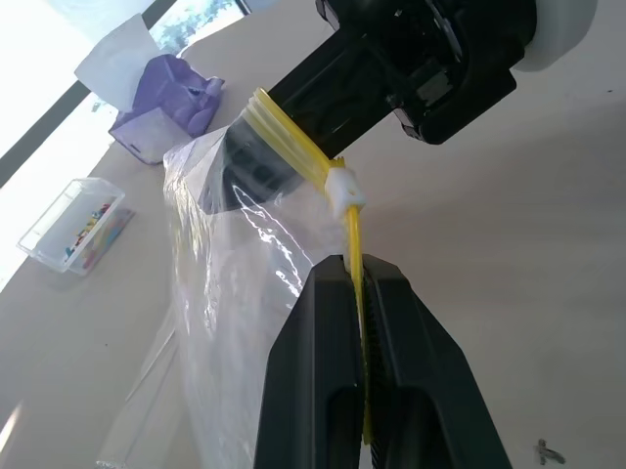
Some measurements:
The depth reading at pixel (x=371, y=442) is 7.2 cm.
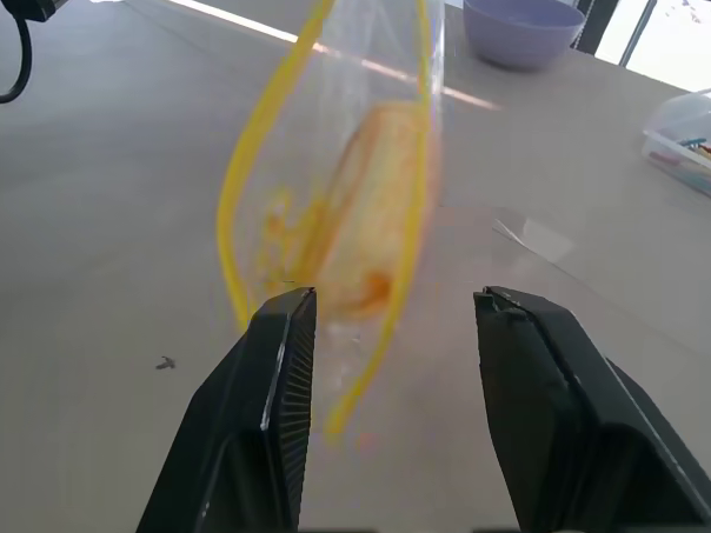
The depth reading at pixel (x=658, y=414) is 6.2 cm.
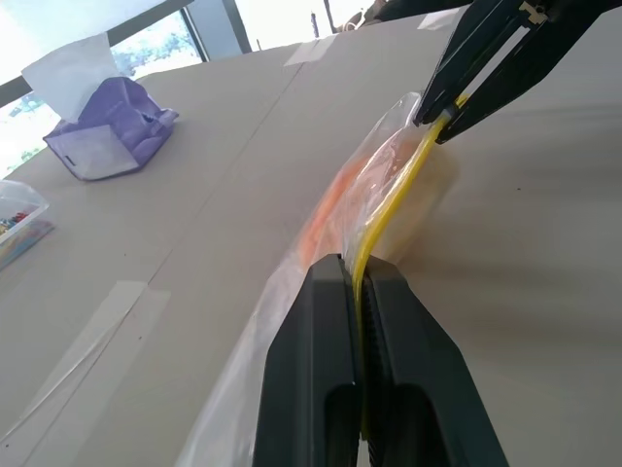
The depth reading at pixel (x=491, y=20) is 12.8 cm.
